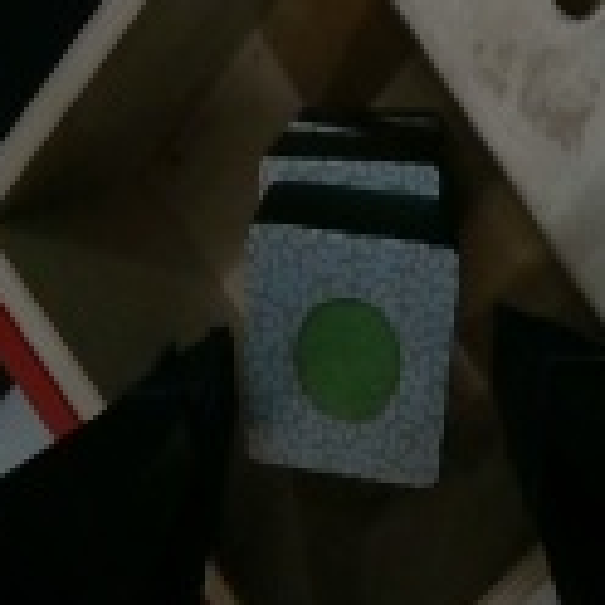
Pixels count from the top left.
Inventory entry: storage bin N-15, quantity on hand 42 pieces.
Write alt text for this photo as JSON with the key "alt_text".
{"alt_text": "Dim view between two black gripper fingers of a pale, crackle-patterned block with a green circle on it, inside a wooden container."}
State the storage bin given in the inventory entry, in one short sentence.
The storage bin is N-15.
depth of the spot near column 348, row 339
5.5 inches or so.
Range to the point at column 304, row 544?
The camera is 7.7 inches from the point at column 304, row 544.
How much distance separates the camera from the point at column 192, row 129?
Approximately 9.3 inches.
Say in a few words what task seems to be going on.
Picking up or placing patterned blocks
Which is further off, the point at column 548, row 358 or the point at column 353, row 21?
The point at column 353, row 21 is farther.
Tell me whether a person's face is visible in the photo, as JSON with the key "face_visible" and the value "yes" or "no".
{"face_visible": "no"}
